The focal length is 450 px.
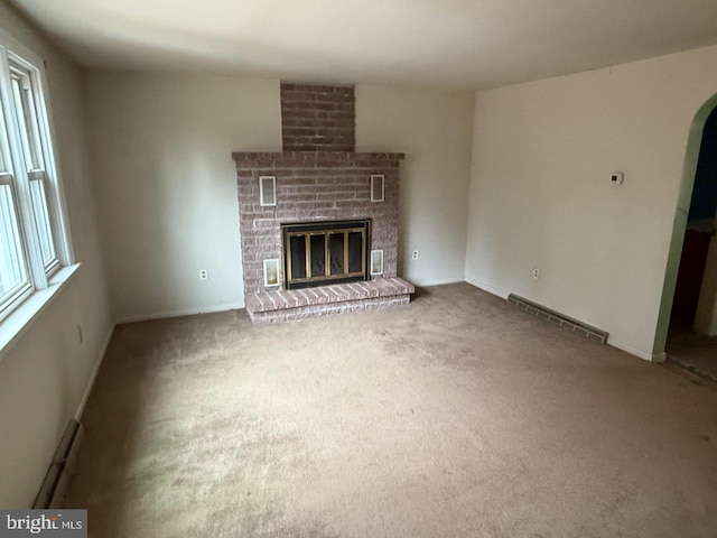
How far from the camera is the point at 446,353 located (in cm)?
355

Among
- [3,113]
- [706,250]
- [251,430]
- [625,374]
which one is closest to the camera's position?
[3,113]

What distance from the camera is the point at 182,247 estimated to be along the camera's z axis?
427cm

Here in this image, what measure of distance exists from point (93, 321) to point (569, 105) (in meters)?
4.26

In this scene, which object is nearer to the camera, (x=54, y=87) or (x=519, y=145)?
(x=54, y=87)

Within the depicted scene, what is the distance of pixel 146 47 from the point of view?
117 inches

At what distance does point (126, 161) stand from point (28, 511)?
2.99 meters

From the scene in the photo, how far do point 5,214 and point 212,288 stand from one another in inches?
94.7

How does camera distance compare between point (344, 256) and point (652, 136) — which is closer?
point (652, 136)

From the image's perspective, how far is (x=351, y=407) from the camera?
2.78 m

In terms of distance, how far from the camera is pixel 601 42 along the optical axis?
107 inches

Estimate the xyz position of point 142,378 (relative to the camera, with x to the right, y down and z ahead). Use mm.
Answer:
(-1515, 767, 3145)

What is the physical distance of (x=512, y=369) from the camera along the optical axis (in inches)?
129

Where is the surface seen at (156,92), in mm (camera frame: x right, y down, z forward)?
(-1769, -1543, 3916)

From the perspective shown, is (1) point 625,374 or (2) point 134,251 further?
(2) point 134,251

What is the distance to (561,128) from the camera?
4004 mm

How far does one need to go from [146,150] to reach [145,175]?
22 centimetres

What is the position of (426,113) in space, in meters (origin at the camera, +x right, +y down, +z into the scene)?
(0.74, -1.70, 4.91)

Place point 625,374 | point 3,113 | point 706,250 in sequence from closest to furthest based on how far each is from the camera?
point 3,113 → point 625,374 → point 706,250

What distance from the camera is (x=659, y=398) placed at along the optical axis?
114 inches

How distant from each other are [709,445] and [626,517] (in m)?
0.89

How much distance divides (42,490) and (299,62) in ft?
10.1

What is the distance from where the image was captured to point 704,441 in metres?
2.45
